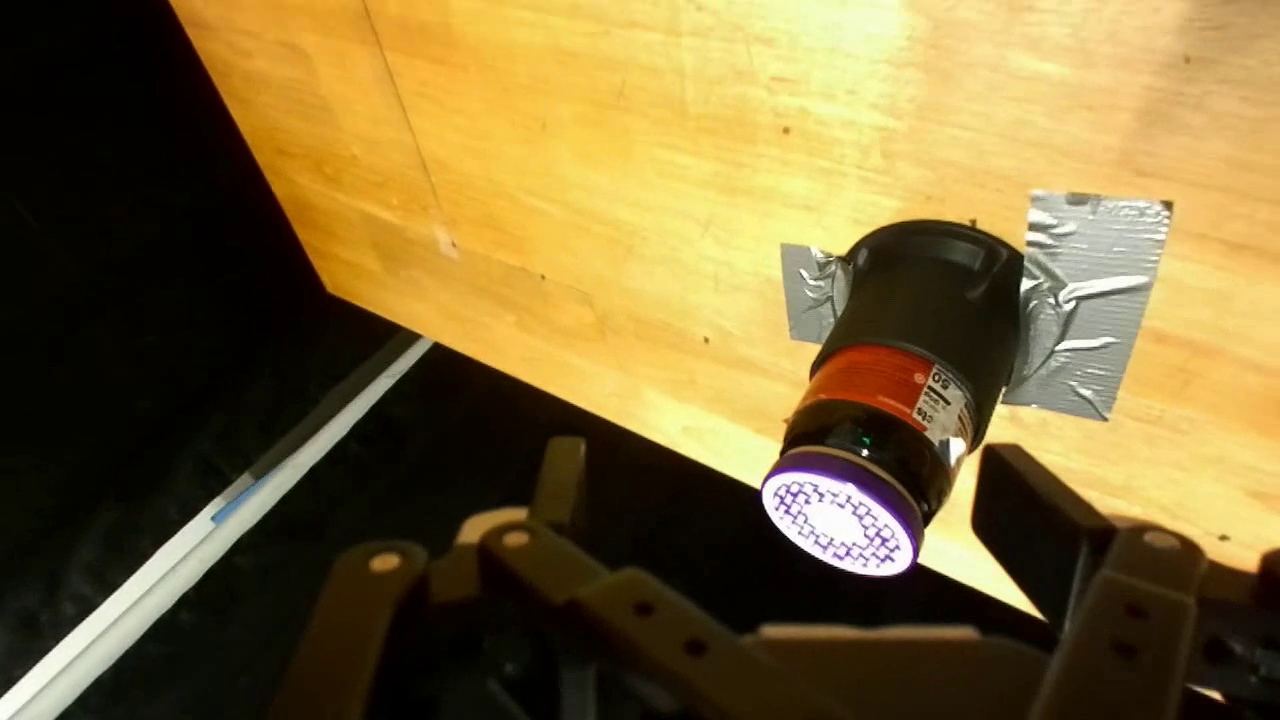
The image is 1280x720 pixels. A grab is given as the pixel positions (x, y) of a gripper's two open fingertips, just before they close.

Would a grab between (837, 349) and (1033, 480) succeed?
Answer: No

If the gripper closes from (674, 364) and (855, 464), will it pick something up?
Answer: No

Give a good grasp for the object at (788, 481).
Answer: [[769, 410], [975, 509]]

